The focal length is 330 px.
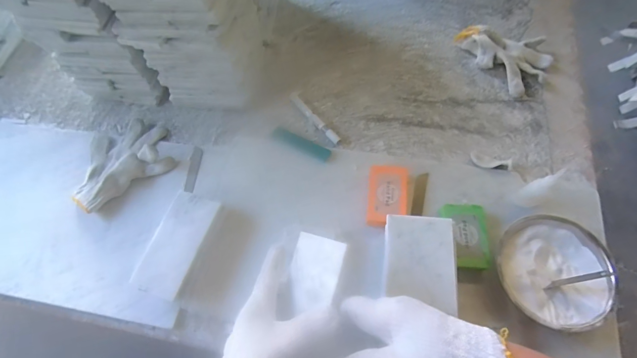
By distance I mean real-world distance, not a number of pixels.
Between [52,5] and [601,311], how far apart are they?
33.33 inches

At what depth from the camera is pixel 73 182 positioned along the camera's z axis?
60.2 centimetres

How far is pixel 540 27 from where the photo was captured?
688mm

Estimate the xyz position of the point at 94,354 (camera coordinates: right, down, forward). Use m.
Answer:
(-0.882, 0.691, 1.312)

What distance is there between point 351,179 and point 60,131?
1.899ft

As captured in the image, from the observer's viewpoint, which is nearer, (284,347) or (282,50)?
(284,347)

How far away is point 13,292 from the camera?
1.756 feet

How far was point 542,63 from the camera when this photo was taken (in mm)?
645

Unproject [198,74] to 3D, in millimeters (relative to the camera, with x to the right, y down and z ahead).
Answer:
(-211, -183, 585)

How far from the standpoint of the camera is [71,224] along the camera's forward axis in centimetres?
56.9

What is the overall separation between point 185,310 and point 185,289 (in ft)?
0.154

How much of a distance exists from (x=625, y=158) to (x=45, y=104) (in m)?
1.934

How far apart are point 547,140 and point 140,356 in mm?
1548

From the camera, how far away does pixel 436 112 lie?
61.9 centimetres

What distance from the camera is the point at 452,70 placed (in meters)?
0.657

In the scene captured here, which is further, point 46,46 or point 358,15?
point 358,15

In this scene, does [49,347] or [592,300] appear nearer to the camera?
[592,300]

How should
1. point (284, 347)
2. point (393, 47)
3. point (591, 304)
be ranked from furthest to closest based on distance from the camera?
1. point (393, 47)
2. point (591, 304)
3. point (284, 347)

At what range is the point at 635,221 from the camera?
4.294ft

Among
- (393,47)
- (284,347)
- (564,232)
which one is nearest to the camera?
(284,347)

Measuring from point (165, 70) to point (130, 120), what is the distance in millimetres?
150

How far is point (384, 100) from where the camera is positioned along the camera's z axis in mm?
639

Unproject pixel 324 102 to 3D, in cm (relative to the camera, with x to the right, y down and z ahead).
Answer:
(1.2, -14.8, 64.8)
